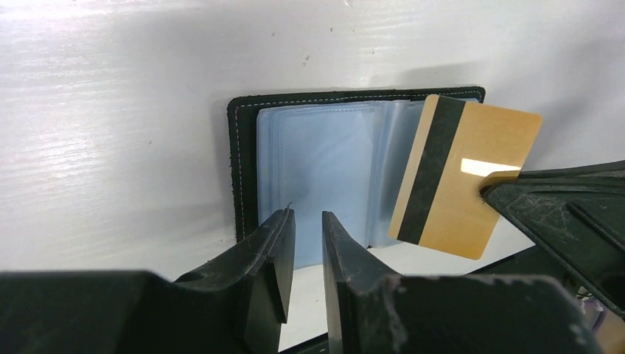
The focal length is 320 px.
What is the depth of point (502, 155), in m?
0.16
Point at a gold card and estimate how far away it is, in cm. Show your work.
Position in the image: (476, 136)
Opposite edges: (443, 251), (485, 105)
Apparent span = √((485 − 443)² + (251 − 105)²) = 152 px
True span ≈ 8.0 cm
Distance from the camera = focal length × true span / apparent span = 320 × 8.0 / 152 = 16.8 cm
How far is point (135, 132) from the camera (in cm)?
13.3
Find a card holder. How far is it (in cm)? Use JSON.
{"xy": [380, 112], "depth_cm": 17.6}
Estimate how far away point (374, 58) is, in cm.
16.3
